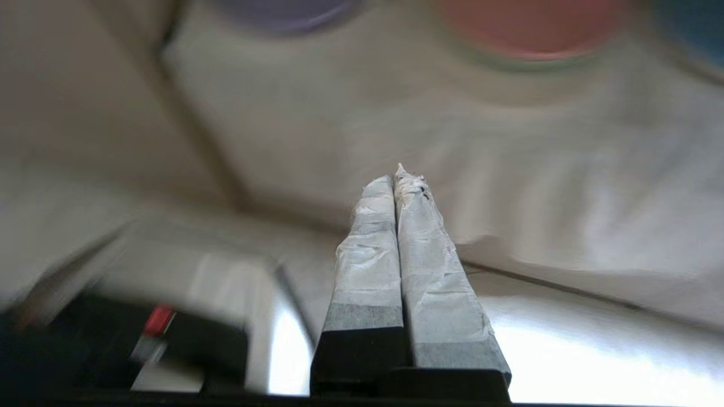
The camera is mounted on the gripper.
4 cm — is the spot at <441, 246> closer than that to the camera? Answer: No.
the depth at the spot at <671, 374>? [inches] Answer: The depth is 26.5 in.
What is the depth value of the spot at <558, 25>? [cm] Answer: It's 39.3 cm away.
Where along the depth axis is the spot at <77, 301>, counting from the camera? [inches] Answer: Roughly 20.3 in from the viewpoint.
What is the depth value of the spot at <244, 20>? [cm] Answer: 41.4 cm or so.
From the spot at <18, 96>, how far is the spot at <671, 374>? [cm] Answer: Estimated: 121.8 cm.
